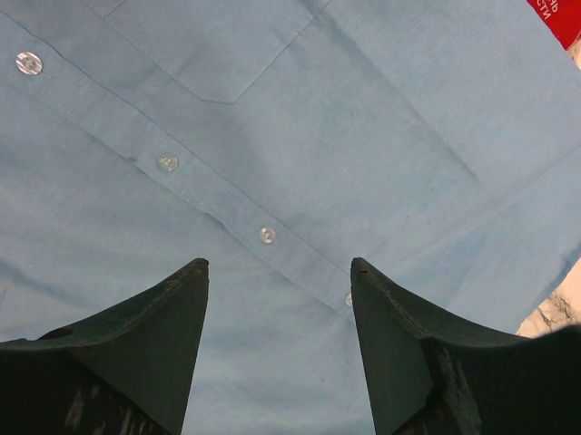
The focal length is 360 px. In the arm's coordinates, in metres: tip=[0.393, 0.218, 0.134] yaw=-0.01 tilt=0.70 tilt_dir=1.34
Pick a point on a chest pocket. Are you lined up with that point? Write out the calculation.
Chest pocket: at (214, 45)
Where the gripper would land, going straight down: (257, 219)
Offset right in the image ~ -0.023 m
Offset up in the image ~ 0.110 m
Image right, in the arm's axes = (cos(yaw), sin(yaw)) = (cos(-0.01), sin(-0.01)) = (1.000, -0.010)
Image up, in the arm's axes = (-sin(yaw), cos(yaw)) = (0.010, 1.000)
Move = offset right * image right + offset up * image up = -0.023 * (1.000, -0.010) + 0.110 * (0.010, 1.000) = (-0.022, 0.110) m
New position = tip + move = (0.393, 0.218) + (-0.022, 0.110) = (0.371, 0.328) m
Length of the move = sqrt((-0.022)**2 + 0.110**2) = 0.112 m
Lined up (within 0.02 m)? 0.112 >= 0.02, so no
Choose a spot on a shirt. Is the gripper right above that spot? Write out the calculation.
Shirt: at (279, 140)
Where the gripper would land, going straight down: (257, 219)
Offset right in the image ~ 0.016 m
Offset up in the image ~ 0.053 m
Image right, in the arm's axes = (cos(yaw), sin(yaw)) = (cos(-0.01), sin(-0.01)) = (1.000, -0.010)
Image up, in the arm's axes = (-sin(yaw), cos(yaw)) = (0.010, 1.000)
Move = offset right * image right + offset up * image up = 0.016 * (1.000, -0.010) + 0.053 * (0.010, 1.000) = (0.017, 0.053) m
New position = tip + move = (0.393, 0.218) + (0.017, 0.053) = (0.410, 0.271) m
Length of the move = sqrt(0.017**2 + 0.053**2) = 0.056 m
Lined up (within 0.02 m)? 0.056 >= 0.02, so no
